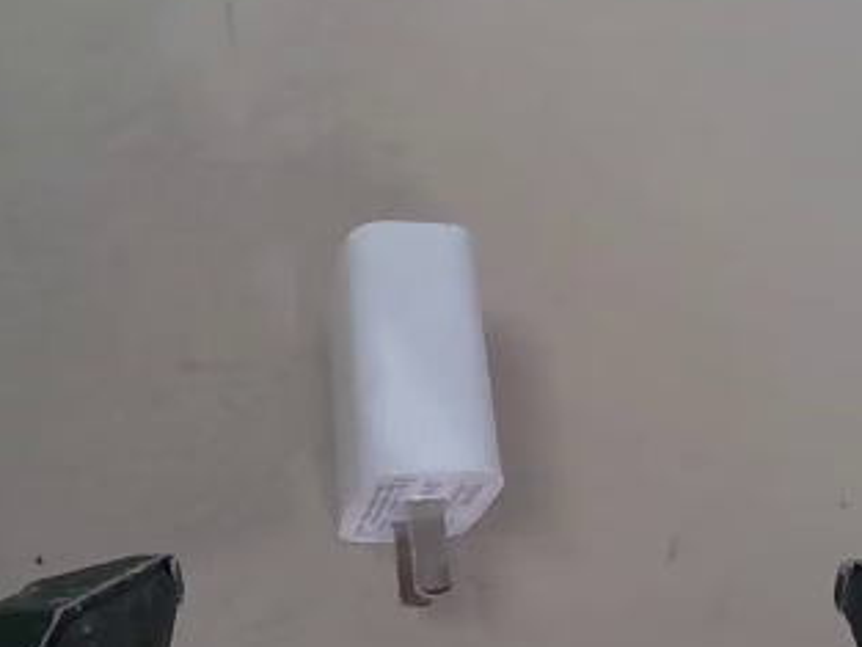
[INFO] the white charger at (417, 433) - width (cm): 2.4
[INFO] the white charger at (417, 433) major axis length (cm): 6.1
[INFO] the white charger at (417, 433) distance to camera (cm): 16.5
